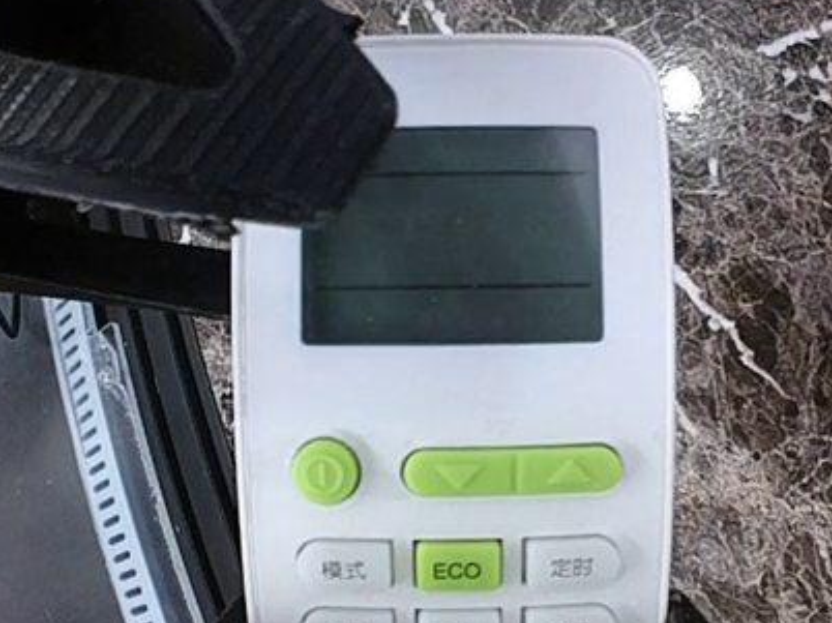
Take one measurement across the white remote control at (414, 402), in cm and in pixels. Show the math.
True span: about 5.3 cm
Endpoints: (236, 402), (673, 402)
Span in pixels = 673 - 236 = 437 px
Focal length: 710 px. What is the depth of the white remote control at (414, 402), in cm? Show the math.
Depth = focal length * true span / span in pixels = 710 * 5.3 / 437 = 8.6 cm
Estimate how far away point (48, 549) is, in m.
0.390
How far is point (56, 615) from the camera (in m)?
0.381
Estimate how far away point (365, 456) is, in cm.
8.1
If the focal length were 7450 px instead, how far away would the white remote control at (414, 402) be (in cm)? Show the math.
Depth = focal length * true span / span in pixels = 7450 * 5.3 / 437 = 90.4 cm
